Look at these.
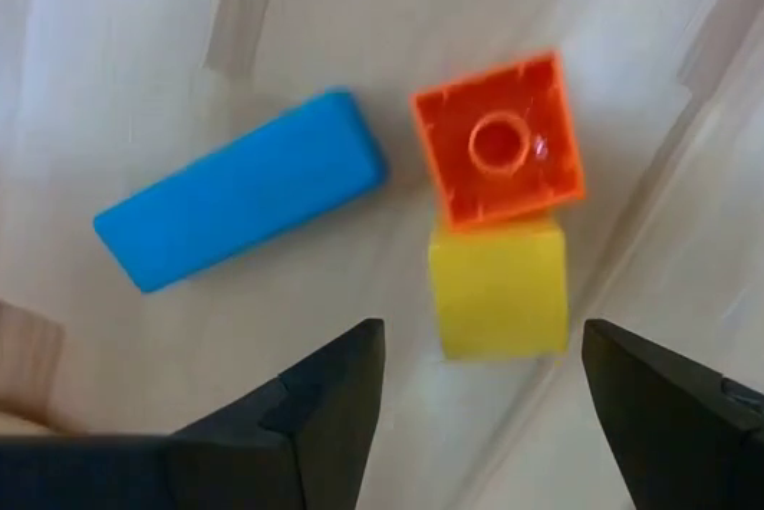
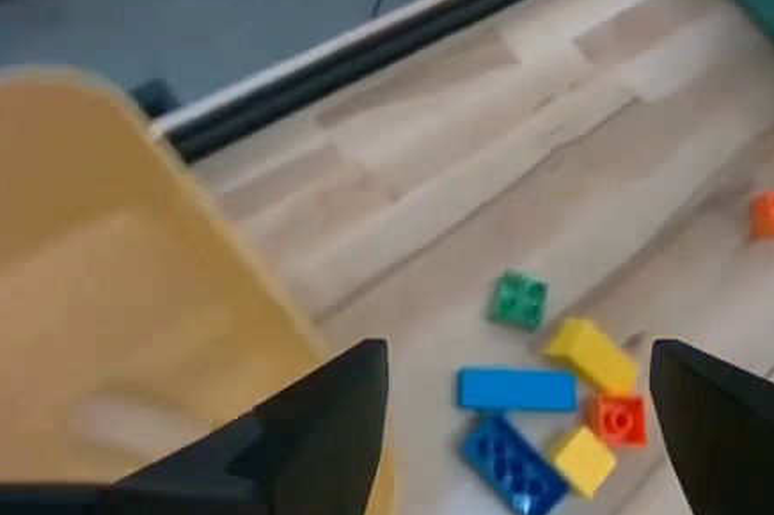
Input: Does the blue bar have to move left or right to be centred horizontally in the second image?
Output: left
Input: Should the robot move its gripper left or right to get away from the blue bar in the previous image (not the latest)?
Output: right
